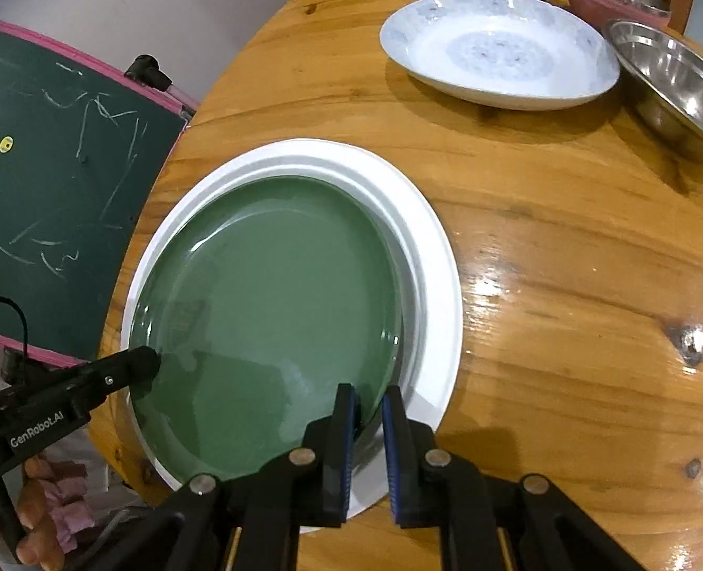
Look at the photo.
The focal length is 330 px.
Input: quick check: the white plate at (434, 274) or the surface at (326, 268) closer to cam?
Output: the white plate at (434, 274)
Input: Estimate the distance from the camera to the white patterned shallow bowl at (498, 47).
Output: roughly 18.2 centimetres
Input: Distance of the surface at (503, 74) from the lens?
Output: roughly 17.3 centimetres
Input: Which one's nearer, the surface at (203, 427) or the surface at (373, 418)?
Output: the surface at (373, 418)
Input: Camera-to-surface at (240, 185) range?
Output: roughly 18.4 centimetres
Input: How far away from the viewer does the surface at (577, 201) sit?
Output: roughly 14.0 centimetres
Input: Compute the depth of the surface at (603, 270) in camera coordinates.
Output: roughly 12.6 centimetres
